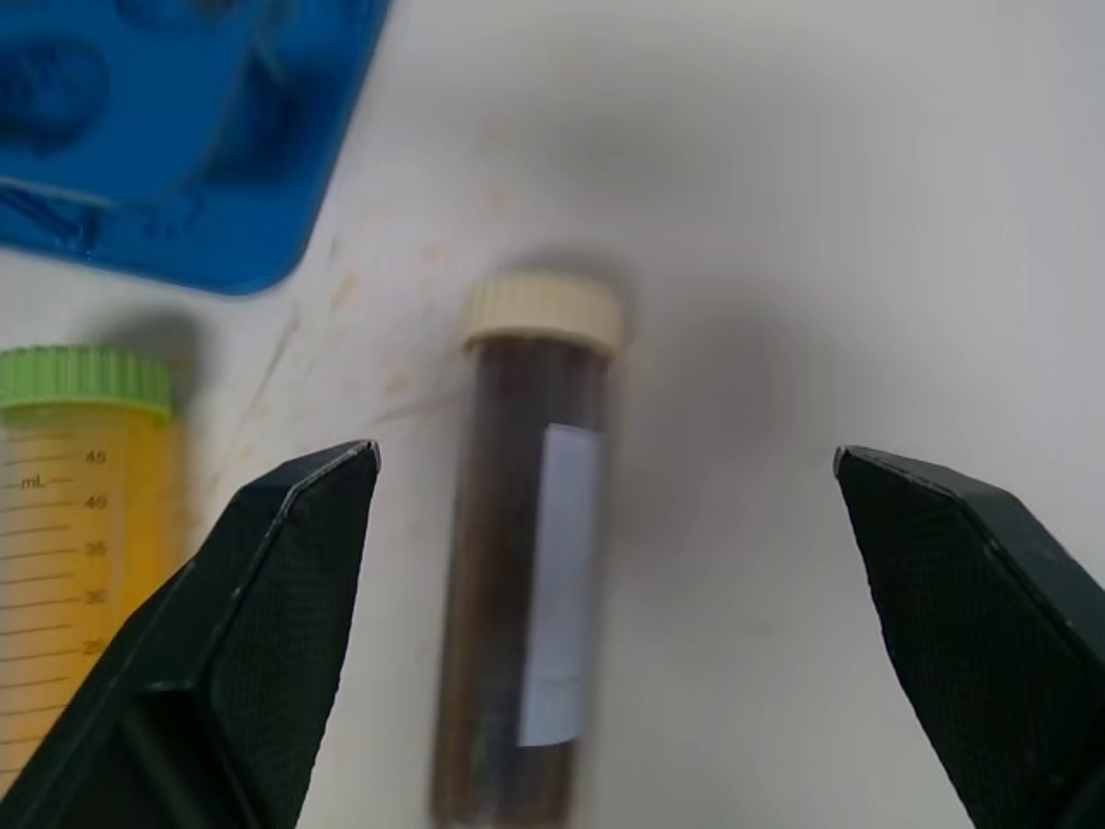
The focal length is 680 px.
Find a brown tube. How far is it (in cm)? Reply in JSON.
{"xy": [529, 612], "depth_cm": 13.2}
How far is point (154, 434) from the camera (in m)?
0.15
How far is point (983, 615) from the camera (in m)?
0.07
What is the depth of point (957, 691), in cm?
7.2
